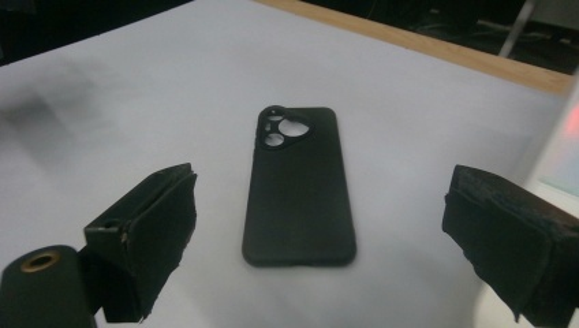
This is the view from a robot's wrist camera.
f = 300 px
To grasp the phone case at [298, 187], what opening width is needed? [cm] About 7.5 cm
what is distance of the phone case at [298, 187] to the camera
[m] About 0.232 m
